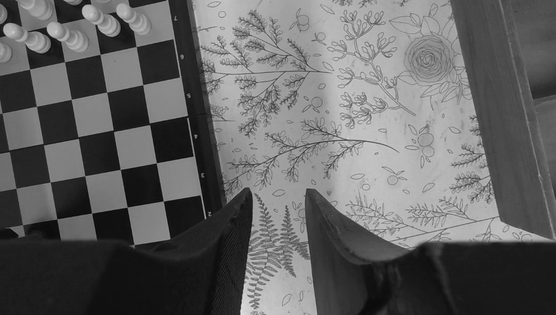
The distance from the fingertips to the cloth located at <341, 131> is 11.0 cm.
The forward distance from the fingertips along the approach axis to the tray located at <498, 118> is 7.3 cm.
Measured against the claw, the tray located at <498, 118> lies right.
